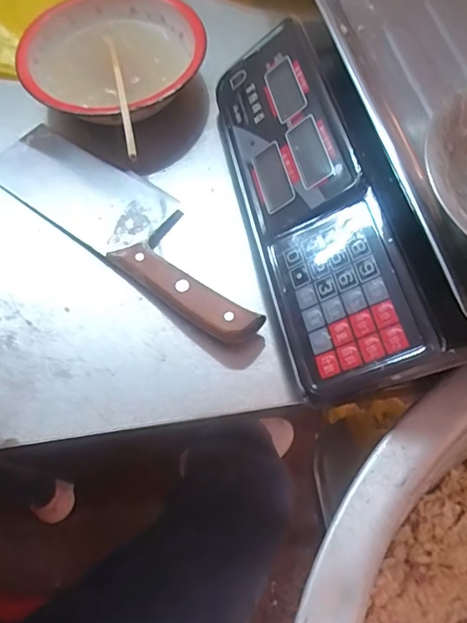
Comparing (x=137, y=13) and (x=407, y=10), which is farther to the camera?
(x=137, y=13)

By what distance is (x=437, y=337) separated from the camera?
29.2 centimetres

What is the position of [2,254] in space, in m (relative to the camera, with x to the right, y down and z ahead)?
(-0.215, -0.053, 0.450)

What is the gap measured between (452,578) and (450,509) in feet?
0.17

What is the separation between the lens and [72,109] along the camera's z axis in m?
0.42

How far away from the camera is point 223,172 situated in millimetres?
444

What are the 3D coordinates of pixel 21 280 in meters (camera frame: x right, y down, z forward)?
(-0.198, -0.029, 0.450)

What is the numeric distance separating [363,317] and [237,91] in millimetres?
249

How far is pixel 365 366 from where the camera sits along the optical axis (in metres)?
0.31

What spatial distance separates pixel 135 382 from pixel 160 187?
18.3cm

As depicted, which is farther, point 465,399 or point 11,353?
point 11,353

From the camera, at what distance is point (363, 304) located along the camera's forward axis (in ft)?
1.08

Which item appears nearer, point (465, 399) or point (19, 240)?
point (465, 399)

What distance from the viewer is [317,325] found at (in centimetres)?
33.9

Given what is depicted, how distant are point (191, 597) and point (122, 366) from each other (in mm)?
271

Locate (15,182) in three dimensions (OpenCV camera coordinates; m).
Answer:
(-0.203, -0.121, 0.449)

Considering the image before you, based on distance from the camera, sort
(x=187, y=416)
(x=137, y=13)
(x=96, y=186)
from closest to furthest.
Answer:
(x=187, y=416), (x=96, y=186), (x=137, y=13)

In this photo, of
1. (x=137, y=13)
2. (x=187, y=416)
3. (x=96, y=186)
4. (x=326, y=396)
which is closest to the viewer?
(x=326, y=396)

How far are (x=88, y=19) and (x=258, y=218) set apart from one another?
28.9cm

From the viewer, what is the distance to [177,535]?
0.52 meters

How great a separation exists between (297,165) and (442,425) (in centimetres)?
21.3

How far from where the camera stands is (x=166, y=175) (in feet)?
1.49

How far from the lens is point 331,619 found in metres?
0.28
